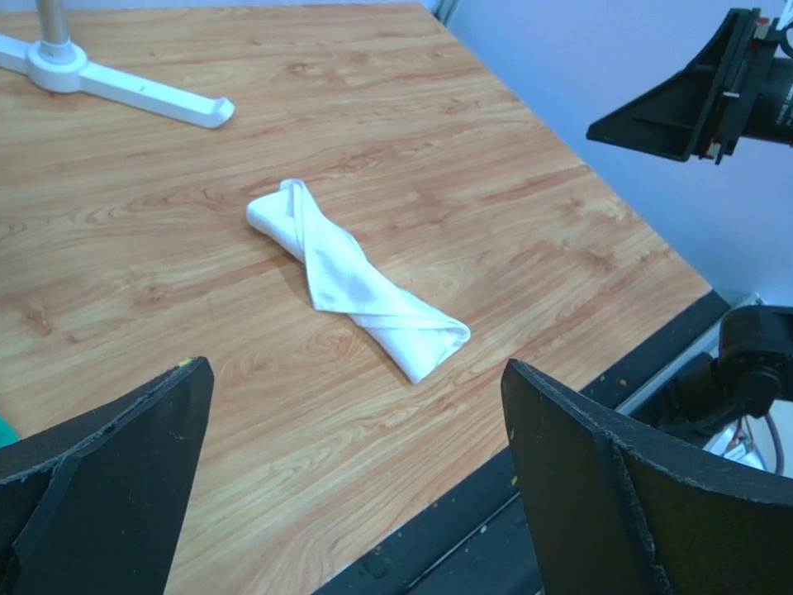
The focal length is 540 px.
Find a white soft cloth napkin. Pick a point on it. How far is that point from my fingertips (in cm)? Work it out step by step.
Where the fingertips would meet: pixel (356, 371), depth ≈ 14.9 cm
White soft cloth napkin: pixel (415, 331), depth ≈ 51.6 cm
Ahead = object depth - fingertip depth = 51.6 - 14.9 = 36.7 cm
Right of the fingertips ≈ 5.5 cm
Down from the fingertips ≈ 0.9 cm
Total distance = √(ahead² + right² + down²) = √(36.7² + 5.5² + 0.9²) = 37.1 cm
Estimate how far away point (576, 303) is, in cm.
64.2
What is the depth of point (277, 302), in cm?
50.5
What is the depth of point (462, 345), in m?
0.547
